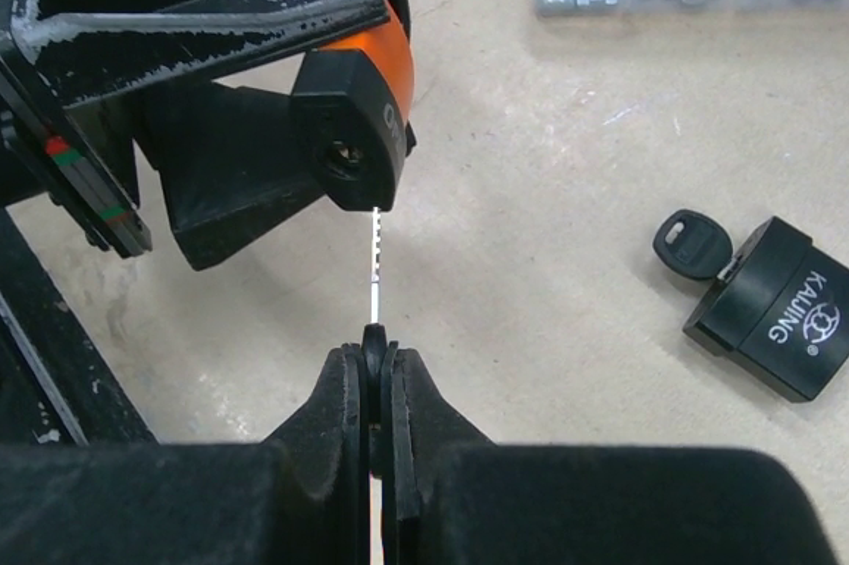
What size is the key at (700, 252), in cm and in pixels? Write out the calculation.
Physical span ≈ 2.8 cm
Edges: (666, 223), (722, 270)
Apparent span = √((722 − 666)² + (270 − 223)²) = 73 px
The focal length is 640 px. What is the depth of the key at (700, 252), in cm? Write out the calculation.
Distance from the camera = focal length × physical span / apparent span = 640 × 2.8 / 73 = 24.5 cm
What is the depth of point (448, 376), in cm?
27.9
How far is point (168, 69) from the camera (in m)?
0.149
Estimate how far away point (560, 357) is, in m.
0.271
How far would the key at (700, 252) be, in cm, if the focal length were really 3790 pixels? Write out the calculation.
Distance from the camera = focal length × physical span / apparent span = 3790 × 2.8 / 73 = 145.4 cm
